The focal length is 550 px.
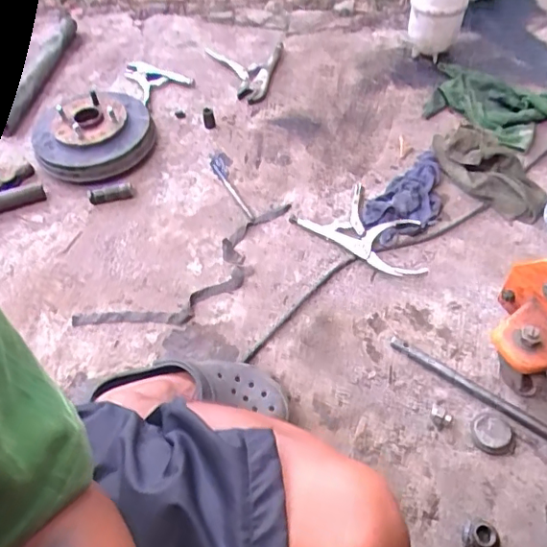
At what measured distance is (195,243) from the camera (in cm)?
92.8

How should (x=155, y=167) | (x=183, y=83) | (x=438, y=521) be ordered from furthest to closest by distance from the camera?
(x=183, y=83)
(x=155, y=167)
(x=438, y=521)

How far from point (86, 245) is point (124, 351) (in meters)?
0.233

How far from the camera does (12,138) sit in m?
1.111

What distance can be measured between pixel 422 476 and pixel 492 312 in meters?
0.284

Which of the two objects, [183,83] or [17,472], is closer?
[17,472]

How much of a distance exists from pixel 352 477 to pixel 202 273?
565 millimetres

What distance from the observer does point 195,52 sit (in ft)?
4.137

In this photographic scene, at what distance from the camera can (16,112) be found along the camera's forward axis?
3.728ft

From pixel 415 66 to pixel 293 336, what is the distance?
71.2 centimetres

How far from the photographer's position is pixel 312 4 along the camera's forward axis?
135.6 centimetres

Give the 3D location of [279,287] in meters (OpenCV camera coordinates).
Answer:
(0.010, 0.022, 0.864)

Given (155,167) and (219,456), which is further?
(155,167)

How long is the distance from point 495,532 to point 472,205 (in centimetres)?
53.5

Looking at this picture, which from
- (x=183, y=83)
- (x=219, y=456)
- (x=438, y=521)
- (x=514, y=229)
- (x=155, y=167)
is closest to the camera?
(x=219, y=456)

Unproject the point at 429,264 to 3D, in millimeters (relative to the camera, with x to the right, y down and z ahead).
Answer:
(253, -15, 887)

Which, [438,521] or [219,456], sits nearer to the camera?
[219,456]

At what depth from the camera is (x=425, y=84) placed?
1182mm

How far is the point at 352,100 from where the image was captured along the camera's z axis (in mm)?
1119

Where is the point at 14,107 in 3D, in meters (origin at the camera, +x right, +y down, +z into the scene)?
(-0.537, -0.343, 1.134)

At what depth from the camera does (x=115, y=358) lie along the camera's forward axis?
815 mm

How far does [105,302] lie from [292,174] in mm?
407

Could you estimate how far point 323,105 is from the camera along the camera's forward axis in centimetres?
112.0
